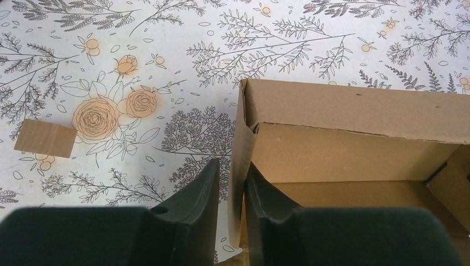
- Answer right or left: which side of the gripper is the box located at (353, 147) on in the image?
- Right.
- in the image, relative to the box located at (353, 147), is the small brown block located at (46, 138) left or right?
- Left.
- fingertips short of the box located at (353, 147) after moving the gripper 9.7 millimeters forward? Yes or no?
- Yes.
